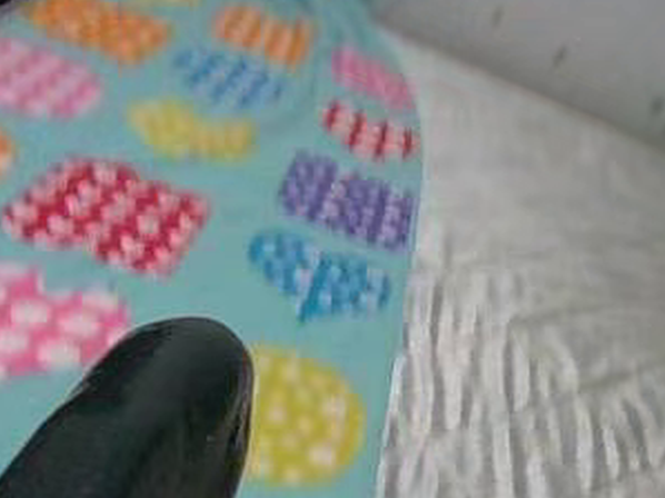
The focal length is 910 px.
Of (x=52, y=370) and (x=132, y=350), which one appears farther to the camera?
(x=52, y=370)

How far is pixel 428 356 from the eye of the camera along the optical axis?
0.744 metres

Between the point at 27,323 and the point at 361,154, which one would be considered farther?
the point at 361,154

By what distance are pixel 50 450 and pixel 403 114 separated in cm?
111.1

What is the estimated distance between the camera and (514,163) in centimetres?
117.4

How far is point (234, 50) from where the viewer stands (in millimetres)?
1116

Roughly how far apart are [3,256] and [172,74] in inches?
15.13

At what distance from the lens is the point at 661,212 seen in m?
1.209

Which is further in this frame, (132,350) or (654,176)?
(654,176)

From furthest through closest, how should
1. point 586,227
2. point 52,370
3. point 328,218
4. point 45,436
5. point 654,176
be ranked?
point 654,176 > point 586,227 > point 328,218 > point 52,370 > point 45,436

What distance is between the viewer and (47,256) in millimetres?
697

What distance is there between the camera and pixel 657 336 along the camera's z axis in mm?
905

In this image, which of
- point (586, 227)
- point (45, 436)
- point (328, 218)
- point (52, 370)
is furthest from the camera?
point (586, 227)

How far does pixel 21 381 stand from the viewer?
1.929ft

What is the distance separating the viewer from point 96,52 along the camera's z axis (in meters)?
0.991

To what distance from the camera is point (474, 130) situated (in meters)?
1.221

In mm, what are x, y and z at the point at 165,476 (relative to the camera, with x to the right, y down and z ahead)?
(-14, 19, 76)

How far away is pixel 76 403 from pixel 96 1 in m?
1.074

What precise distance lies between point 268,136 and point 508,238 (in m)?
0.278

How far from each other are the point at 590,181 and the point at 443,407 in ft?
2.062

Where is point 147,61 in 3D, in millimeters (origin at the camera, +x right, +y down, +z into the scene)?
(-191, -197, 1015)

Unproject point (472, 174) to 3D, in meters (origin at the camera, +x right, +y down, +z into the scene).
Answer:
(0.170, -0.090, 1.089)

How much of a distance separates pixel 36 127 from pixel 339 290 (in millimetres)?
297
